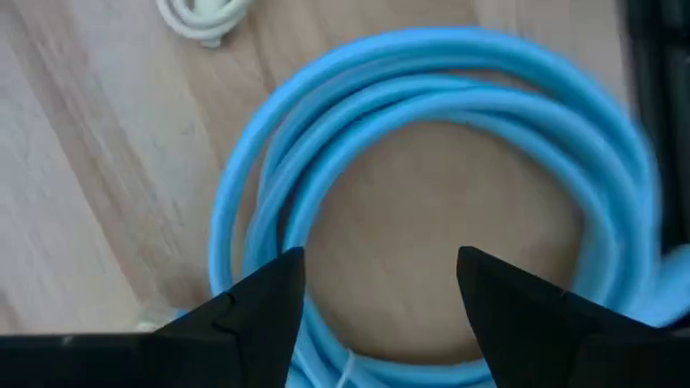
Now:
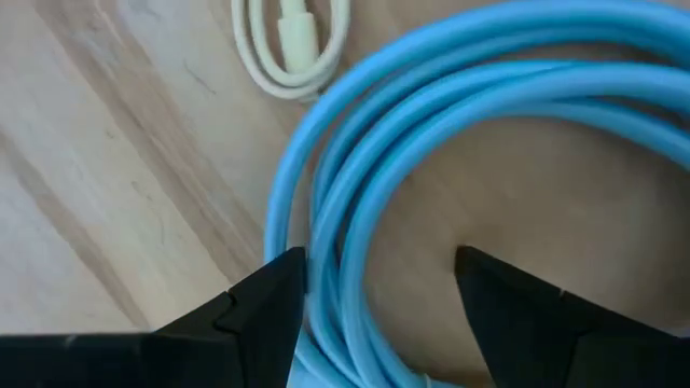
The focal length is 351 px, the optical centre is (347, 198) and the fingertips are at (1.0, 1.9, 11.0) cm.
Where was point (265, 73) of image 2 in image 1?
[175, 13]
